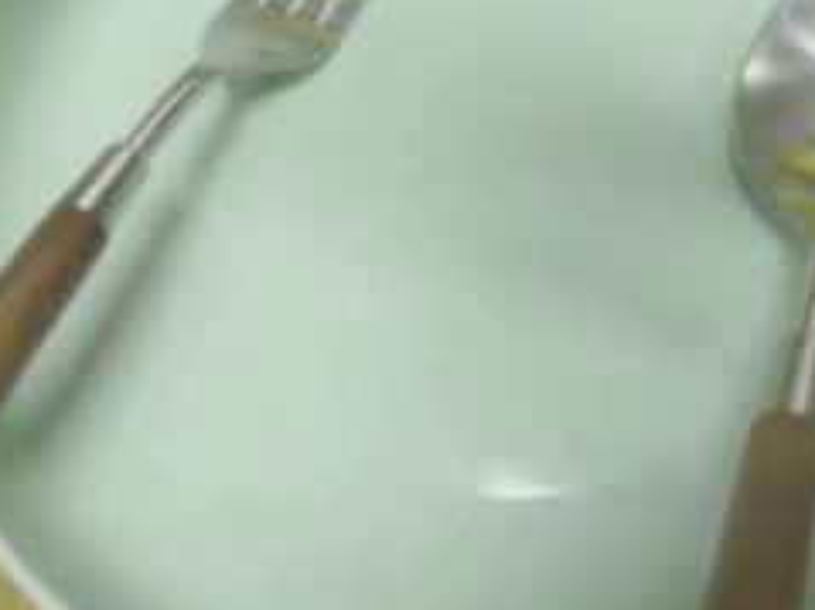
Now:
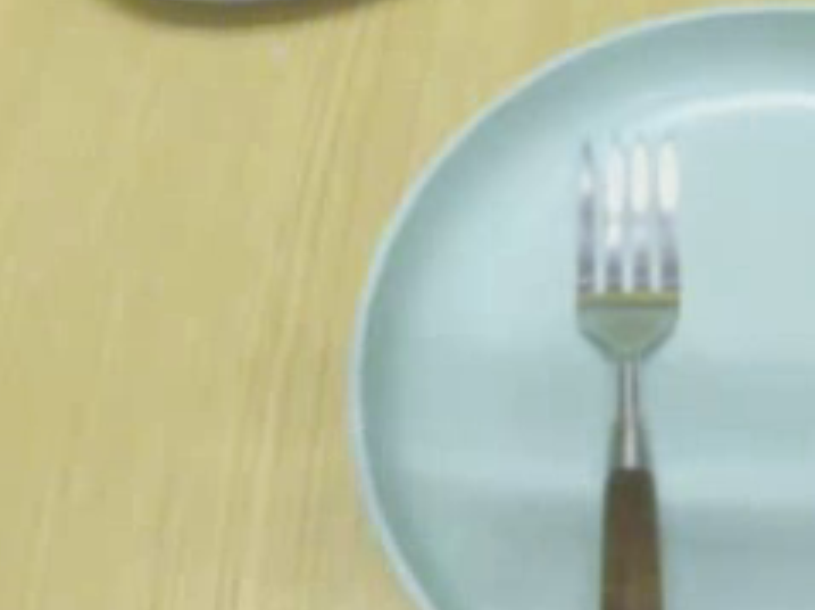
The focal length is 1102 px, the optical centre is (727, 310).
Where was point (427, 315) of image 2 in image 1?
out of view
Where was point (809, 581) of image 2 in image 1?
[336, 431]
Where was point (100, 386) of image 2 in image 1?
out of view
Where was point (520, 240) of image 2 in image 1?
out of view
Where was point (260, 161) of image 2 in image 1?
out of view
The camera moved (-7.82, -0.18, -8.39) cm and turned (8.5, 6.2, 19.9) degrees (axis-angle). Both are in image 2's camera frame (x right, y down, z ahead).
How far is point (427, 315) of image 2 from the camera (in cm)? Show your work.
In image 1: out of view, so can't triangulate
Estimated depth ≈ 24.6 cm
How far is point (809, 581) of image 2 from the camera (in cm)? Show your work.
In image 1: (336, 431)
Lens distortion: too large to triangulate
Estimated depth ≈ 22.9 cm
